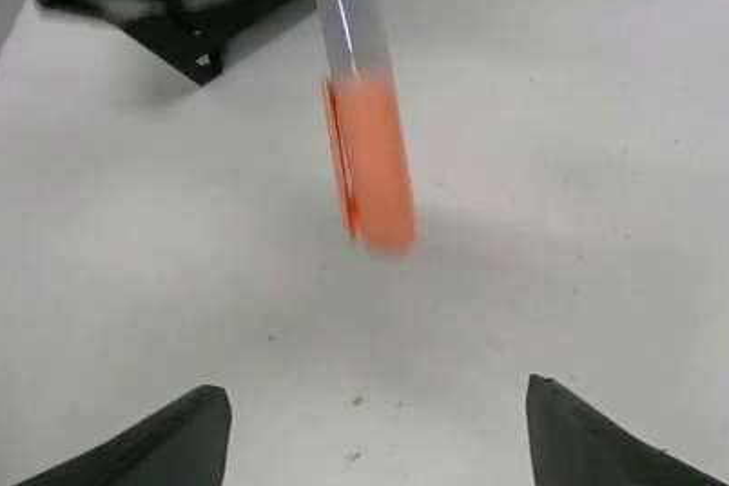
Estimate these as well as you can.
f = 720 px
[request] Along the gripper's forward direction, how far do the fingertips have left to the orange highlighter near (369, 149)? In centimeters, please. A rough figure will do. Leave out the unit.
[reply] 6
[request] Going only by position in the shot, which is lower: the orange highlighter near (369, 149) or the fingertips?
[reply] the fingertips
